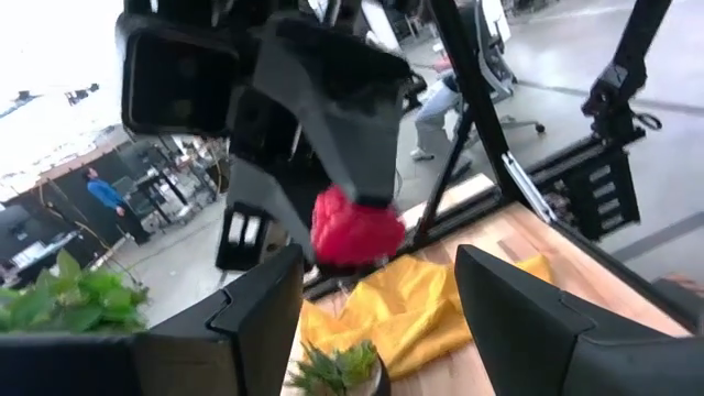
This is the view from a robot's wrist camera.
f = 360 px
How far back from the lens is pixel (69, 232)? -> About 402.9 centimeters from the camera.
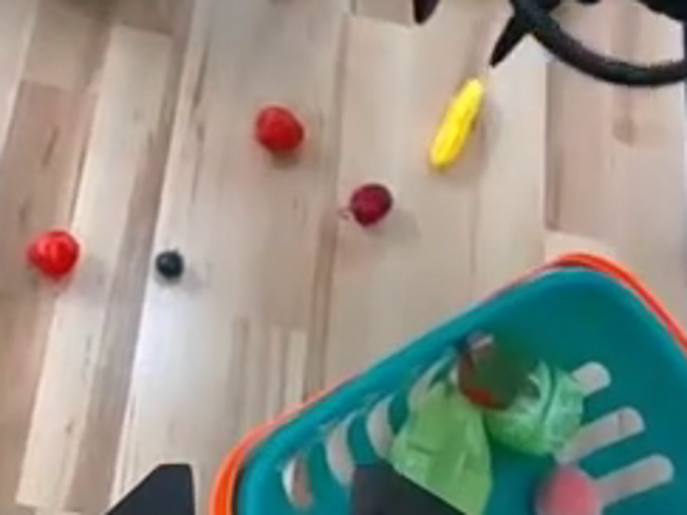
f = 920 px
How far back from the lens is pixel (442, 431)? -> About 44.1 centimeters from the camera.
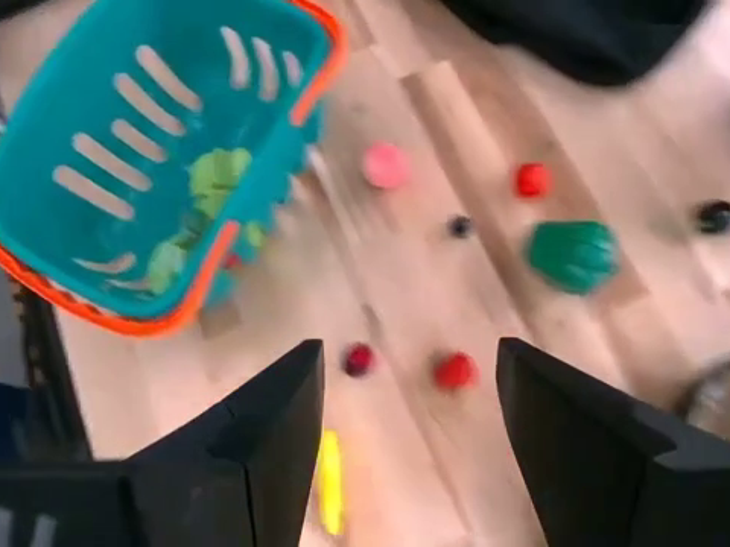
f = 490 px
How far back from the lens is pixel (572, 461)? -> About 7.4 centimeters from the camera.
